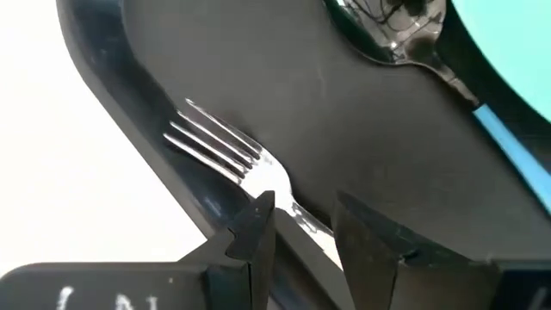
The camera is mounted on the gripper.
Question: If the gripper moves 1 inch in the direction it points, is it still short of the tines at (216, 142), or not? Answer yes or no.
Answer: Yes.

Question: How should I move, left or right, to get my gripper in line with the tines at (216, 142)?
Answer: Left.

Question: Work out whether, in its camera frame, the gripper shifts up or down to point straight at the tines at (216, 142).
Answer: Up.

